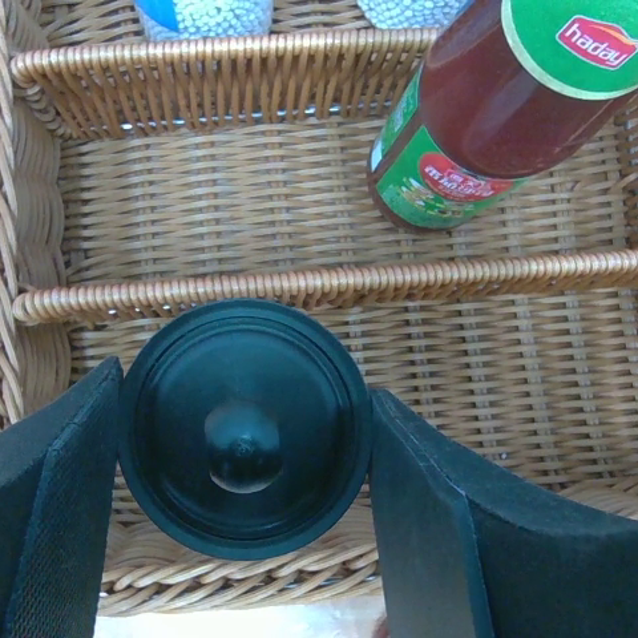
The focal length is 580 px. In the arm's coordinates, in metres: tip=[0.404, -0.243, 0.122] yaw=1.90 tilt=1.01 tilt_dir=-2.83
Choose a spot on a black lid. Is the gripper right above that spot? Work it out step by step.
Black lid: pixel (234, 362)
Spot straight below the gripper: (259, 396)
Offset right in the picture ≈ -0.007 m
Offset up in the picture ≈ 0.008 m
Picture right, in the arm's axes = (cos(yaw), sin(yaw)) = (cos(1.90), sin(1.90)) = (-0.323, 0.946)
Picture up, in the arm's axes = (-sin(yaw), cos(yaw)) = (-0.946, -0.323)
Move = offset right × picture right + offset up × picture up = -0.007 × (-0.323, 0.946) + 0.008 × (-0.946, -0.323) = (-0.005, -0.009) m
New position = tip + move = (0.404, -0.243) + (-0.005, -0.009) = (0.399, -0.252) m
Distance to move = √((-0.005)² + (-0.009)²) = 0.010 m
Lined up (within 0.02 m)? 0.010 < 0.02, so yes
